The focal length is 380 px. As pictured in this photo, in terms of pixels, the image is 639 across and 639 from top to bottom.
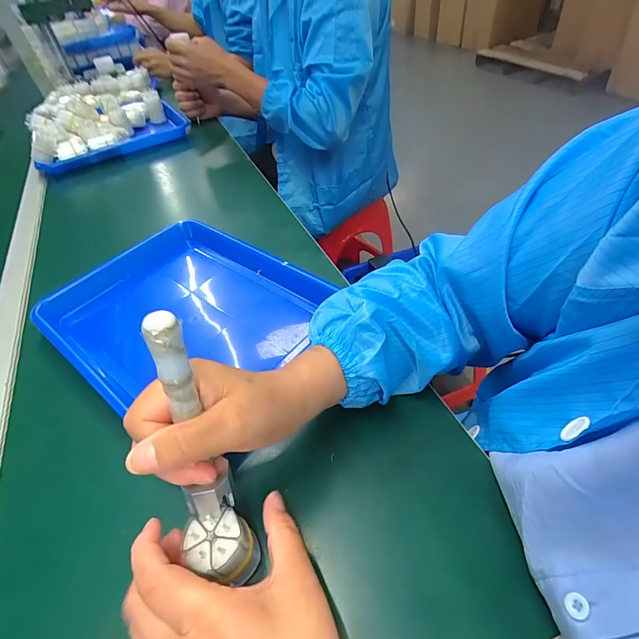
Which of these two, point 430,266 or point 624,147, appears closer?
point 624,147

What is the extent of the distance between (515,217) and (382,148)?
2.691 feet

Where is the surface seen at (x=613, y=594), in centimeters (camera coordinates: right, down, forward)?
(15.6, 14.6, 20.1)

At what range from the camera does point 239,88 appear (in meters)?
0.809

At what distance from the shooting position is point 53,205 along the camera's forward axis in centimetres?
81.9

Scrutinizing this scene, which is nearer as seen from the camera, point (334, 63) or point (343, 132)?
point (334, 63)

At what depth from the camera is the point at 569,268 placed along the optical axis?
23.8 cm

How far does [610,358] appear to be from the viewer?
0.214m

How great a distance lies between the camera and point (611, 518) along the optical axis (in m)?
0.209

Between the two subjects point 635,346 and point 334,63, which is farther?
point 334,63

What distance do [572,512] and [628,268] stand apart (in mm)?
142

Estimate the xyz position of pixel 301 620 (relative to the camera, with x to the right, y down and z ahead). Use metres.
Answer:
(-0.009, 0.155, 0.195)

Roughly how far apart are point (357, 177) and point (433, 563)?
2.904 ft

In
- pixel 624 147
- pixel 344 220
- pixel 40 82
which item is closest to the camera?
pixel 624 147

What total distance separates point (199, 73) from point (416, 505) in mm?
884

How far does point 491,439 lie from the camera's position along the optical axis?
1.022 feet

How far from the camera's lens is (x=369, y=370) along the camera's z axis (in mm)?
295

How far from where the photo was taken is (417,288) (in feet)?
1.130

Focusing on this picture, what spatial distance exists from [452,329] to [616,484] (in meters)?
0.157

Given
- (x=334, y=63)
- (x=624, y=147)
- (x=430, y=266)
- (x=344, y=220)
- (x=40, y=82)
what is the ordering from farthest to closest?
1. (x=40, y=82)
2. (x=344, y=220)
3. (x=334, y=63)
4. (x=430, y=266)
5. (x=624, y=147)

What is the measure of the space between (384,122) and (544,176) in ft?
2.831

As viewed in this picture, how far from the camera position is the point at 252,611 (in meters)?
0.191

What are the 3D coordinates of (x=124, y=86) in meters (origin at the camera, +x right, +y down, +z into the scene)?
(-0.551, -0.658, 1.067)
